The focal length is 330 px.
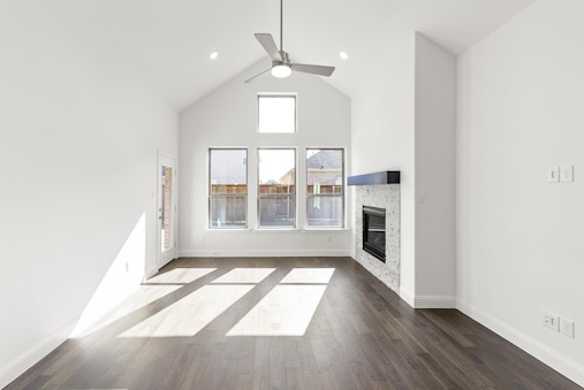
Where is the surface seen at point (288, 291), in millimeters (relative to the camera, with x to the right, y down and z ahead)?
(-61, 1255, 4329)

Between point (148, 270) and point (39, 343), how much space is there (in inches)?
91.4

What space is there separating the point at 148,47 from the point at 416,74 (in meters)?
3.08

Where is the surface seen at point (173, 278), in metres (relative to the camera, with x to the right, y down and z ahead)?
(-1.77, 1.24, 4.82)

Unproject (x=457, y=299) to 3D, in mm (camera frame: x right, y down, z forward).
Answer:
(1814, 1155, 3807)

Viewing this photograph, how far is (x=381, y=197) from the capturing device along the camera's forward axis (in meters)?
4.92

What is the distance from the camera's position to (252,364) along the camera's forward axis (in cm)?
251

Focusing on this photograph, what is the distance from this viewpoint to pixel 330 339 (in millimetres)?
2951

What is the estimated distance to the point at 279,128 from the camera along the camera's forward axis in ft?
21.7

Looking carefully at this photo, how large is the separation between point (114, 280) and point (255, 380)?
88.3 inches

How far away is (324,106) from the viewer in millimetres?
6567

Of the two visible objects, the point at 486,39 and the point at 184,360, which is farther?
the point at 486,39

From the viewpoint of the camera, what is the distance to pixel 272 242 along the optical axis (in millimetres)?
6529

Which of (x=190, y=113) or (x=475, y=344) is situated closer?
(x=475, y=344)

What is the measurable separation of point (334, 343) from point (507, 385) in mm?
1207

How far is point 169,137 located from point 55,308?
3.71 metres

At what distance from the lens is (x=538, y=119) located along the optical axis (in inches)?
109

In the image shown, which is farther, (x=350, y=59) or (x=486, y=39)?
(x=350, y=59)

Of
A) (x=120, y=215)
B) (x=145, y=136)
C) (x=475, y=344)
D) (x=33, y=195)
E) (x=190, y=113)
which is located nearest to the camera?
(x=33, y=195)

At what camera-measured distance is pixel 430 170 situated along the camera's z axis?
3.82 metres

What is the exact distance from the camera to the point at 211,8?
380cm

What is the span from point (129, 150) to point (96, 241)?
1.34 m

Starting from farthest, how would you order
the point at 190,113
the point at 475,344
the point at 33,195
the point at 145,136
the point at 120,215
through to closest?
the point at 190,113, the point at 145,136, the point at 120,215, the point at 475,344, the point at 33,195
